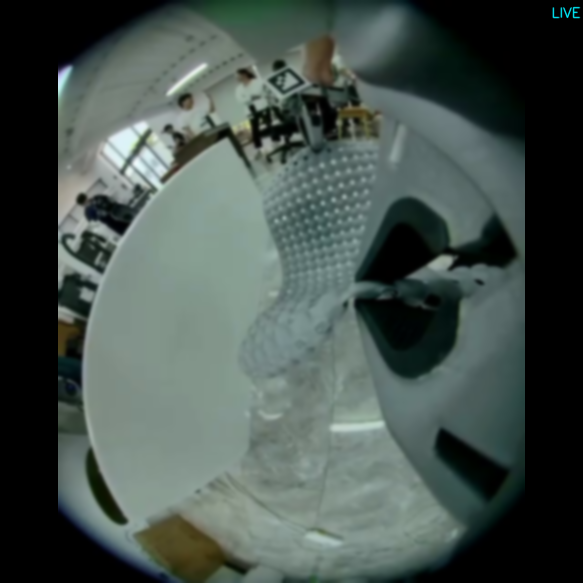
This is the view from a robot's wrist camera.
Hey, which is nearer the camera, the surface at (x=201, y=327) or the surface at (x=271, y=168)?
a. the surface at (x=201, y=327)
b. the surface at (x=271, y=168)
a. the surface at (x=201, y=327)
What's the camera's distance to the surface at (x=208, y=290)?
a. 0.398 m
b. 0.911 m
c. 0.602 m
a. 0.398 m
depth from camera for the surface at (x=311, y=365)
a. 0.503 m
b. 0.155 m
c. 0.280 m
a. 0.503 m
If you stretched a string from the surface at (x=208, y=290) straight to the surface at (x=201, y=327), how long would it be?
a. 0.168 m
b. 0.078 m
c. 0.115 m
c. 0.115 m
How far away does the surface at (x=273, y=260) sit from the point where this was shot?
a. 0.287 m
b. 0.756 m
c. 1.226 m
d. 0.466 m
b. 0.756 m
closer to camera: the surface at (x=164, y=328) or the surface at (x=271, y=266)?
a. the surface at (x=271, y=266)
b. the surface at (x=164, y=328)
b. the surface at (x=164, y=328)
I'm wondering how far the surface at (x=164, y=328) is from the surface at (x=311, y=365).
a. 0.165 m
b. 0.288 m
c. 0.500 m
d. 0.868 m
c. 0.500 m
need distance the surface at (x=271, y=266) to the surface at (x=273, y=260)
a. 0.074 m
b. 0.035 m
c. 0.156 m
b. 0.035 m
